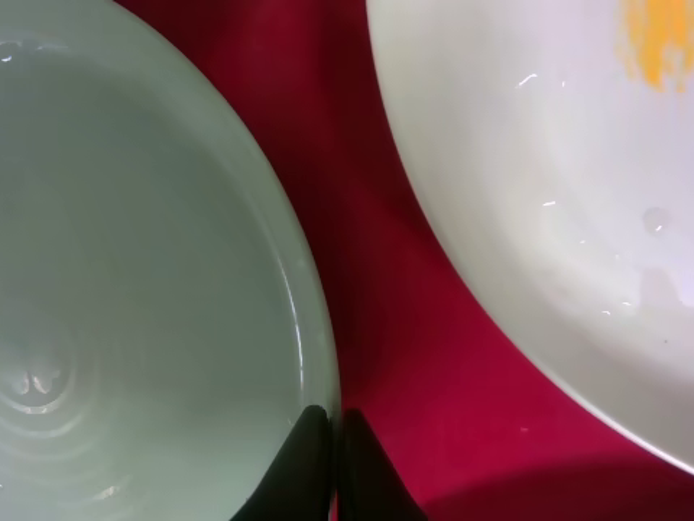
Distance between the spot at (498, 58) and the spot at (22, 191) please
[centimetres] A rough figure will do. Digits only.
12
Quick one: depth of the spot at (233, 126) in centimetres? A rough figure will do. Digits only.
10
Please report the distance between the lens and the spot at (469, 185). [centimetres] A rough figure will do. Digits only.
9
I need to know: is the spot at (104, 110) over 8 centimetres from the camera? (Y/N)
Y
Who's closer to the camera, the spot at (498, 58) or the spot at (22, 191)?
spot at (498, 58)
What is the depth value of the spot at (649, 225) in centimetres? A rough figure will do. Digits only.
9
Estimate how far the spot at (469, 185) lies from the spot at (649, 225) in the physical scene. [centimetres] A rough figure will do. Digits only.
4
